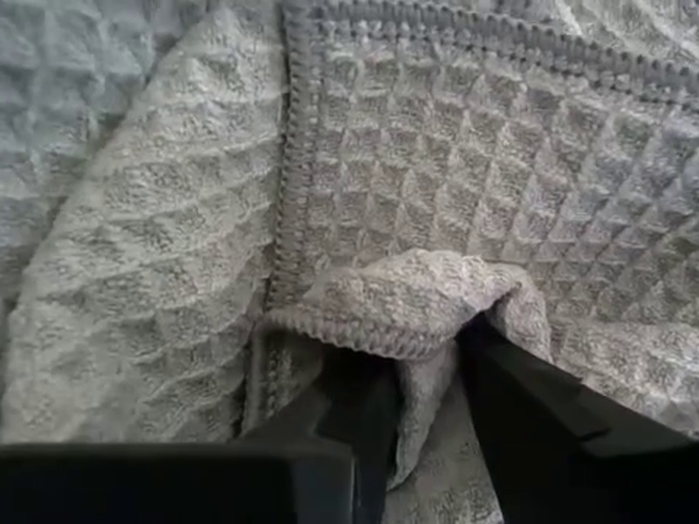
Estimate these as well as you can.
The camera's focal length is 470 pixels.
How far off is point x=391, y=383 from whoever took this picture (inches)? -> It's 3.3 inches away.
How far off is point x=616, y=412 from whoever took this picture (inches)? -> It's 2.5 inches away.
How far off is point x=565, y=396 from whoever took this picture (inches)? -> It's 2.7 inches away.
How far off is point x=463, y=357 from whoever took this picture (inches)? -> It's 4.0 inches away.
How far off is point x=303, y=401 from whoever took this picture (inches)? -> It's 2.7 inches away.
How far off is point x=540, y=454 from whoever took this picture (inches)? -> It's 2.7 inches away.
